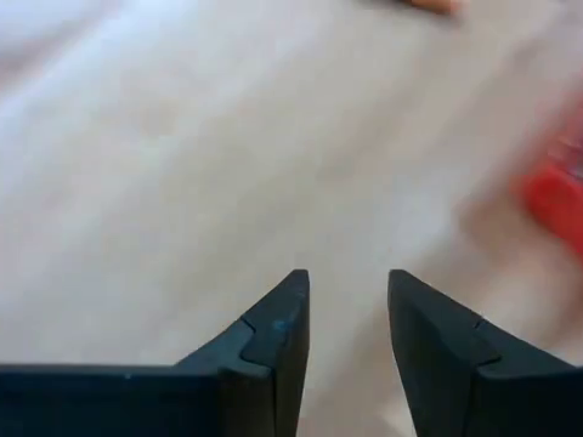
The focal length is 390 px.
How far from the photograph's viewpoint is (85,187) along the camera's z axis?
0.719ft

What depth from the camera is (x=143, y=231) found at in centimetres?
21.5

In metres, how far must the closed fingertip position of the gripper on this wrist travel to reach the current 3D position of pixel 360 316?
0.103

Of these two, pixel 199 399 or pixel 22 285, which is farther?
pixel 22 285

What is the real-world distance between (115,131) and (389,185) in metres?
0.155

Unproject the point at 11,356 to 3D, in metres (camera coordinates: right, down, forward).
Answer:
(-0.141, 0.070, 0.205)

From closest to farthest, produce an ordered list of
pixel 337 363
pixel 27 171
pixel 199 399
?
pixel 199 399 < pixel 337 363 < pixel 27 171

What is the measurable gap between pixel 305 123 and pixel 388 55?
6.5 centimetres

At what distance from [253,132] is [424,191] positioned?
0.101 meters

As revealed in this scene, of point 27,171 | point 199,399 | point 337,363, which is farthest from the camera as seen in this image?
point 27,171

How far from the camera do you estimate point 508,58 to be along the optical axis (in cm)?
22.7

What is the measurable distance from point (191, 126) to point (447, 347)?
193mm

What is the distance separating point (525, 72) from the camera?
225mm

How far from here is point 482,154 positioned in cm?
21.8

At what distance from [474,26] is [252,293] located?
205 millimetres

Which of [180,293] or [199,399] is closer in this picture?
[199,399]

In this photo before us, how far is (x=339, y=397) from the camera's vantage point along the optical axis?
19.8cm

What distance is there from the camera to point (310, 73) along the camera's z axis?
22.8cm

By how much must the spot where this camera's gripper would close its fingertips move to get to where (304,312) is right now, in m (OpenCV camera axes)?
(-0.015, 0.000, -0.026)

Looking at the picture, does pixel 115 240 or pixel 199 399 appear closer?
pixel 199 399

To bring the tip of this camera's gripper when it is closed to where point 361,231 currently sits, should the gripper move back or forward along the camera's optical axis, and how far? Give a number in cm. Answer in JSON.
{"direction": "forward", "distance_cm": 10.4}

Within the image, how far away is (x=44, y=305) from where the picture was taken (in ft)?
0.687

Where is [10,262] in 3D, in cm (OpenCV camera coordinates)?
(-14.6, 2.3, 21.3)

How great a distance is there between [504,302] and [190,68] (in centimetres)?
21.9

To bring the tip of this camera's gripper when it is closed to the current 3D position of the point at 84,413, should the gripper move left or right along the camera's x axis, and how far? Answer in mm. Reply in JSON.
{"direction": "left", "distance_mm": 36}

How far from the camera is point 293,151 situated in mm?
221

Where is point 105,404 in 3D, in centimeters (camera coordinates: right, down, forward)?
(-1.6, 1.6, 3.5)
